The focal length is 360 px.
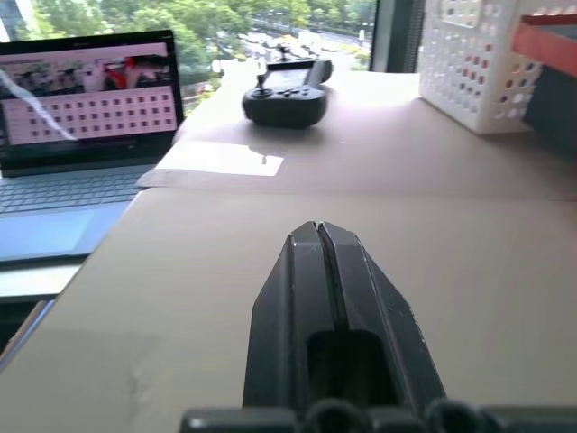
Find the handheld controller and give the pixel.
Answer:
(287, 86)

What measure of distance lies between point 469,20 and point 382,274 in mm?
424

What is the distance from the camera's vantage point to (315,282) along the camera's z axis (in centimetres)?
7.1

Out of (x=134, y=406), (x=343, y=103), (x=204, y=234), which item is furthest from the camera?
(x=343, y=103)

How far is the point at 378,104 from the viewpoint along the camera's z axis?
0.50 metres

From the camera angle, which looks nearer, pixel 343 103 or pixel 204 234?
pixel 204 234

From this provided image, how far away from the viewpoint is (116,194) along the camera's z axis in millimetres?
620

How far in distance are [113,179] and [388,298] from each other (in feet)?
2.33

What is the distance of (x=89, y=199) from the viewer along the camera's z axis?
0.61m

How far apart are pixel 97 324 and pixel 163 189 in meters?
0.14

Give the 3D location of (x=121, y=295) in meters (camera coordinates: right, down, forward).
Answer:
(-0.101, 0.046, 0.213)

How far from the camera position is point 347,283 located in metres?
0.07

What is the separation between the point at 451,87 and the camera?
0.43 metres

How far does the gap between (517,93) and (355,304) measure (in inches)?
16.40

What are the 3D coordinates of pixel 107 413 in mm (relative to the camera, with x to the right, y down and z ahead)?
(-80, 86, 156)

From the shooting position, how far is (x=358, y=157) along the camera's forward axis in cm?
36.0

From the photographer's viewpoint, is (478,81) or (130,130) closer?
(478,81)

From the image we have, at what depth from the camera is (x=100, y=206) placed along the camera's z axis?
0.59 metres
